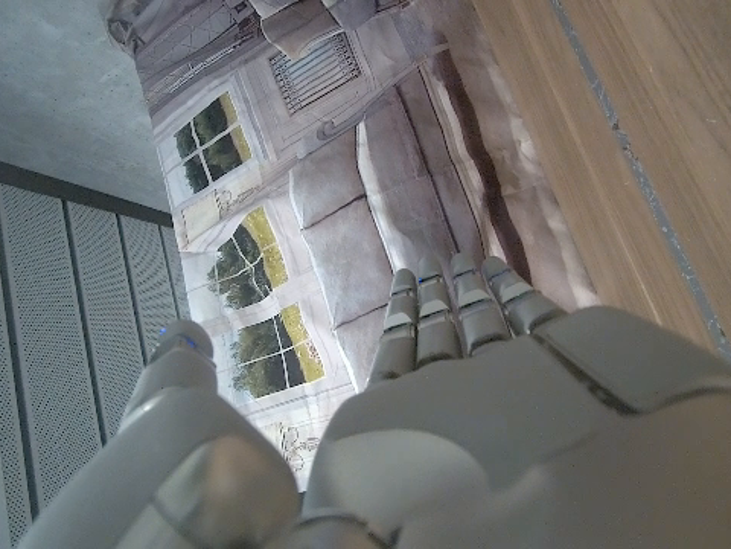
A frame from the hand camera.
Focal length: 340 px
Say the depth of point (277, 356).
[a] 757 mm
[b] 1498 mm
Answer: a
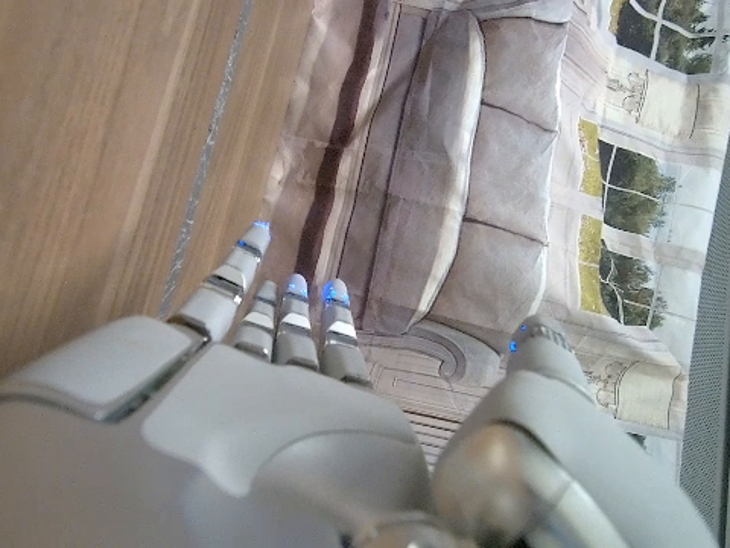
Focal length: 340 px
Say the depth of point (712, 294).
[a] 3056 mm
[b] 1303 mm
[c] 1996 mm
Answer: b
